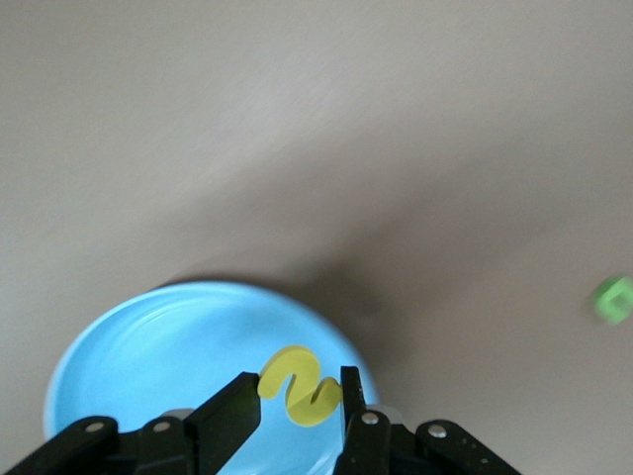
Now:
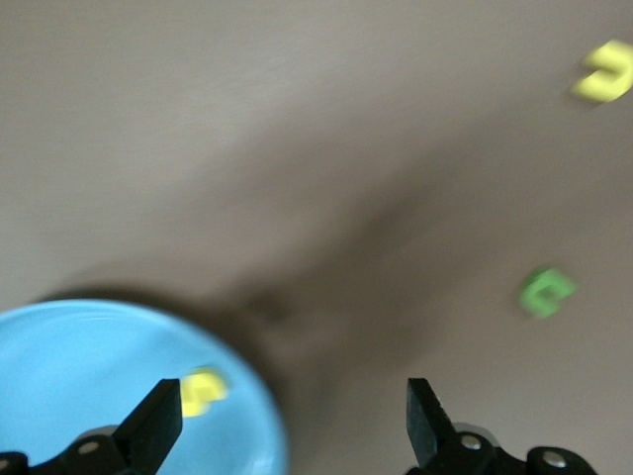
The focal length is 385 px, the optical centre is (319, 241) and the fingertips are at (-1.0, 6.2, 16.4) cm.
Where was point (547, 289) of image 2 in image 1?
[620, 296]
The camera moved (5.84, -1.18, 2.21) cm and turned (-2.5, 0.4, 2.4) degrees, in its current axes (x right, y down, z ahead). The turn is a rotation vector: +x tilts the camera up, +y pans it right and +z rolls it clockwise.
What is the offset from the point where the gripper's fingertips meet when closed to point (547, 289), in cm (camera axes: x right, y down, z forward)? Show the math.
In image 1: (620, 296)
Lens distortion: small
With the camera's turn undone = (620, 296) rotated by (2.5, -0.4, -2.4) degrees = (616, 266)
Shift in x = 616 − 547 = 69 px
Pixels from centre = 616 − 319 = 297 px
Depth = (focal length × move right − pixels from centre × move ahead) ÷ shift = (385 × 5.84 − 297 × 2.21) ÷ 69 = (2248.4 − 656.37) ÷ 69 = 1592.03 ÷ 69 = 23.1 cm
Right of the camera ≈ 13.9 cm
Down from the camera ≈ 2.9 cm
Offset = (right, down, depth) − fingertips = (13.9, 2.9, 23.1) − (-1.0, 6.2, 16.4) = (14.9, -3.3, 6.7) cm
If I closed now, would that point be between the fingertips? no
